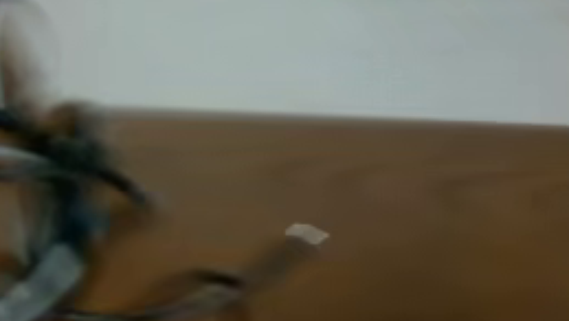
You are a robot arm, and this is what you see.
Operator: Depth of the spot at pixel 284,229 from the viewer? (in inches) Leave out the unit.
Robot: 26.0
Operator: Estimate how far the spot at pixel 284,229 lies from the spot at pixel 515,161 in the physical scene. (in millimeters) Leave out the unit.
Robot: 218
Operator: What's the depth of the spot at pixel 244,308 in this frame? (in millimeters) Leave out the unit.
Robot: 592
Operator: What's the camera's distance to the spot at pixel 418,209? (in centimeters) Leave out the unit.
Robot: 61.2
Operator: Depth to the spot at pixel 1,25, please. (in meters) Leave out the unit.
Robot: 1.077
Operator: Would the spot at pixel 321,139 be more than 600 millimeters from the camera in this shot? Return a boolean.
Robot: True
